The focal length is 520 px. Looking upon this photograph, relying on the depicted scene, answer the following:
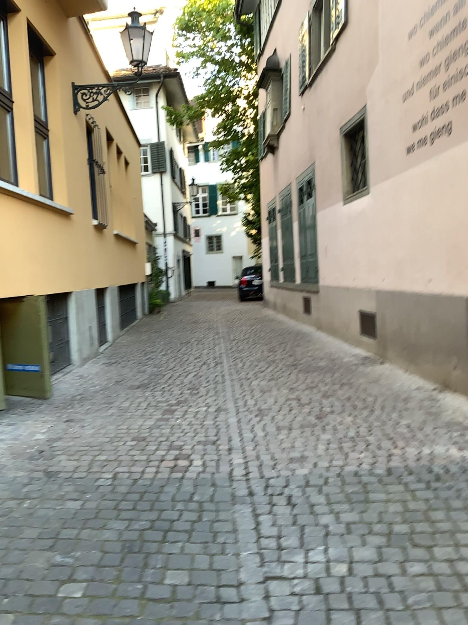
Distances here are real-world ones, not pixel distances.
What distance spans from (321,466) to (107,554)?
1536 mm

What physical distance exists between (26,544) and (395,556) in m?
1.69

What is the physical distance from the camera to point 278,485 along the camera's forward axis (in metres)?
3.13

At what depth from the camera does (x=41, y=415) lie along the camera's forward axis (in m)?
4.55

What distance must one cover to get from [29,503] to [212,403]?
222 centimetres

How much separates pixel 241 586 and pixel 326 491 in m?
1.00

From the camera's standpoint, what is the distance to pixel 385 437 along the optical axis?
379cm

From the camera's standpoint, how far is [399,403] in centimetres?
453

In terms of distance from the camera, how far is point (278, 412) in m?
4.52

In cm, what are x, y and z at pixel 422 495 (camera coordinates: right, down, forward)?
(104, 104, 287)

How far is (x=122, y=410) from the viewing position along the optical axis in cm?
472

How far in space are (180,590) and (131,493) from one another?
97 centimetres

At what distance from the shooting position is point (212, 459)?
3.58 m

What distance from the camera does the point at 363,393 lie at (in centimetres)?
488

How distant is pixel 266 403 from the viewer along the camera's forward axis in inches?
189

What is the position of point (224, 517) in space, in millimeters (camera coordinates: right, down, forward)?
(-46, 1120, 2764)

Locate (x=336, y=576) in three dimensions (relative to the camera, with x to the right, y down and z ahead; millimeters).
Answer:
(436, 1138, 2201)
